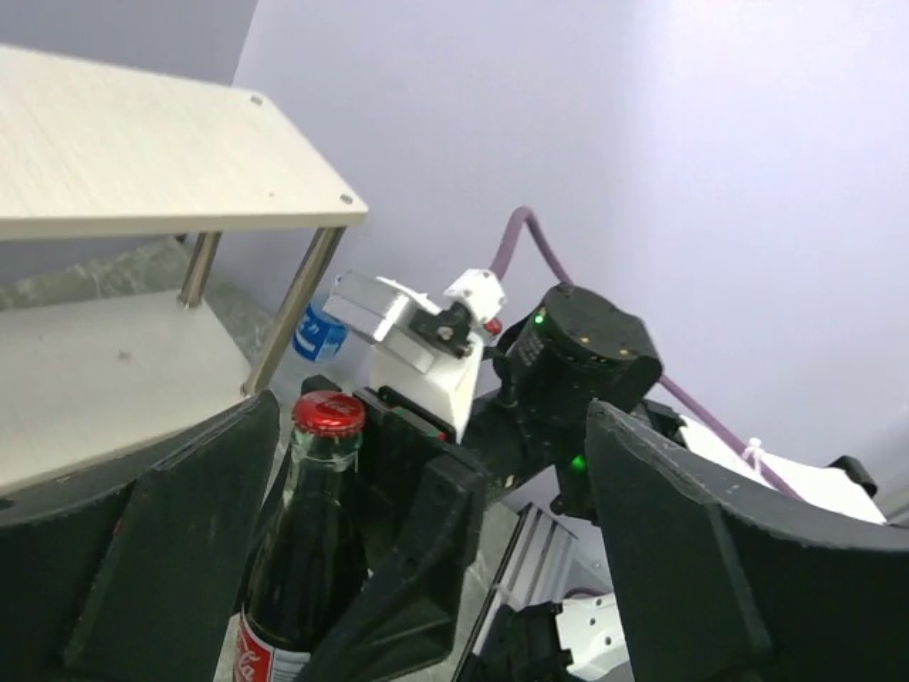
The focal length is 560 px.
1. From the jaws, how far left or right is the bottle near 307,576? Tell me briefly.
Probably 5.4 cm to the left.
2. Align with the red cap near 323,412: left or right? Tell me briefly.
Left, judging by the image.
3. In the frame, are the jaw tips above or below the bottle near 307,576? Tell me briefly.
The jaw tips appear above the bottle near 307,576 in the frame.
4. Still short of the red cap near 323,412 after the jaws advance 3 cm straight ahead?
yes
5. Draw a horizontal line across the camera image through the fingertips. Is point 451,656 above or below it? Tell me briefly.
In the camera image, point 451,656 is below the fingertips.
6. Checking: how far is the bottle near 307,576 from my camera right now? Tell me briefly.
It's roughly 22.8 cm from the lens.
